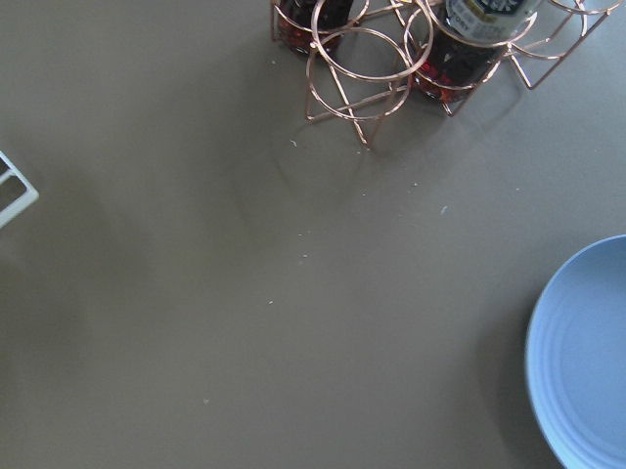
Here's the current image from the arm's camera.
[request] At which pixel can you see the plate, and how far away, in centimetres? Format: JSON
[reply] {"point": [588, 362], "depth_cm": 37.8}
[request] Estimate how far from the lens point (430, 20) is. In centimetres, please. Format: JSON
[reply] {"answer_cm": 35.9}
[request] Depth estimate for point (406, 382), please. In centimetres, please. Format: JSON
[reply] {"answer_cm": 37.0}
